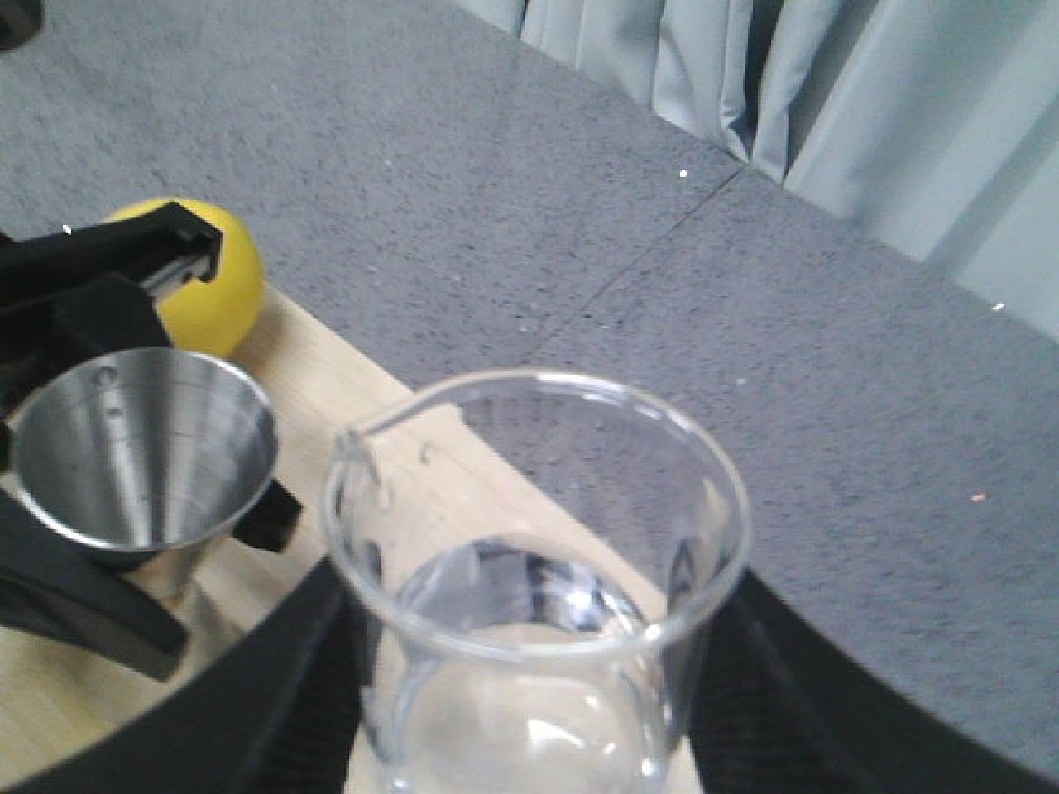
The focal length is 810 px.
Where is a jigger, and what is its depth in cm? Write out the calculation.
Pixel: (144, 450)
Endpoints: (73, 543), (214, 358)
Span in the image = √((214 − 73)² + (543 − 358)²) = 233 px
Physical span ≈ 4.4 cm
Depth = focal length × physical span ÷ span in the image = 810 × 4.4 ÷ 233 = 15.3 cm
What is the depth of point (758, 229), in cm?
51.3
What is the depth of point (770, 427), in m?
0.401
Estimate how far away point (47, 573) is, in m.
0.152
